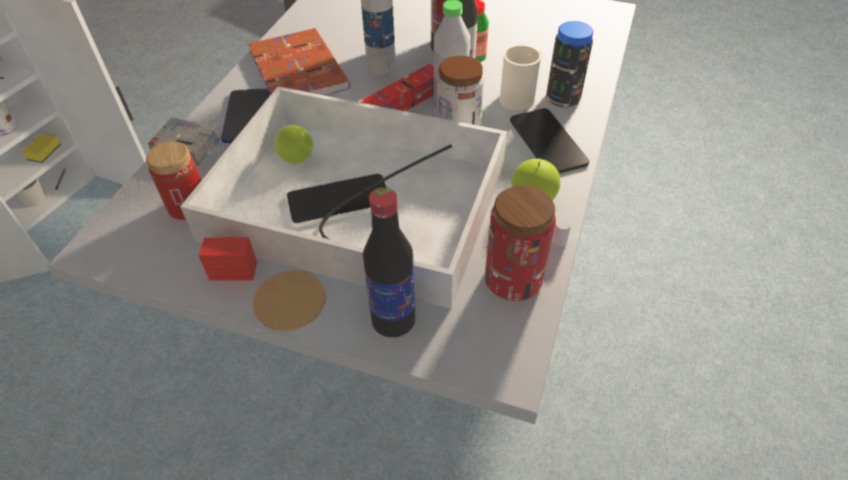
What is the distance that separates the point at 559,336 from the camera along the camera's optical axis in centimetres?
182.8

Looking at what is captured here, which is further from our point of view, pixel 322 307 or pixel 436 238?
pixel 436 238

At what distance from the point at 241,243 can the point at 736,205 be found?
186.7cm

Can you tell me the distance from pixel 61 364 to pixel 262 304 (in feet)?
4.125

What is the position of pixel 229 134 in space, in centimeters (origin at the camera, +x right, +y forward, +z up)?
(-33.9, 109.5, 18.4)

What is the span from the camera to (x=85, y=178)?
2270 mm

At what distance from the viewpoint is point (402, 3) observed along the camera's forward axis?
1.403 m

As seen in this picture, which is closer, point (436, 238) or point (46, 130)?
point (436, 238)

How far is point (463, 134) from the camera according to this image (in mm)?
1010

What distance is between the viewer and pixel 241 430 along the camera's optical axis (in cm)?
164.9

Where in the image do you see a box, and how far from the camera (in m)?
(228,258), 0.855 m

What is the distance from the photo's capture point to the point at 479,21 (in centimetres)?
118.3

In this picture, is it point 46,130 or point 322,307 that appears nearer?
point 322,307

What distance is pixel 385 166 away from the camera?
1.043 meters

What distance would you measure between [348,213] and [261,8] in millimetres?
2487

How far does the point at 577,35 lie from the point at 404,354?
2.001ft

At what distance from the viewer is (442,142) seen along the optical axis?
1.036 m

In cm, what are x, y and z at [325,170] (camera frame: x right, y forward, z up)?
(-16.3, 103.9, 11.5)
